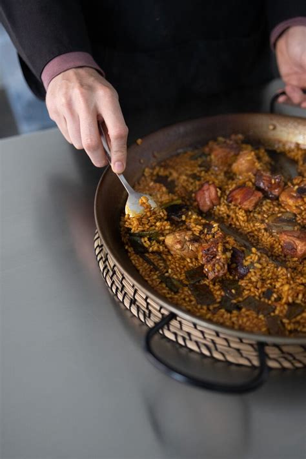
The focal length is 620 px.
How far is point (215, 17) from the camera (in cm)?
99.1
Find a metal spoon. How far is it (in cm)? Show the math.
Location: (132, 193)
Edge pixels: (97, 123), (141, 213)
Apparent span = √((141 - 97)² + (213 - 123)²) = 100 px
Physical span ≈ 13.0 cm
Depth = focal length · physical span / apparent span = 620 · 13.0 / 100 = 80.6 cm
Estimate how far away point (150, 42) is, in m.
0.99
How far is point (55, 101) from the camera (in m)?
0.77
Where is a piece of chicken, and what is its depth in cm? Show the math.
Location: (214, 257)
Edge pixels: (214, 278), (217, 233)
Apparent span = √((217 - 214)² + (278 - 233)²) = 45 px
Physical span ≈ 5.4 cm
Depth = focal length · physical span / apparent span = 620 · 5.4 / 45 = 74.4 cm
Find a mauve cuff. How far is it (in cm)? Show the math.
Location: (67, 64)
Edge pixels: (41, 72), (92, 58)
Apparent span = √((92 - 41)² + (72 - 58)²) = 53 px
Physical span ≈ 7.0 cm
Depth = focal length · physical span / apparent span = 620 · 7.0 / 53 = 81.9 cm
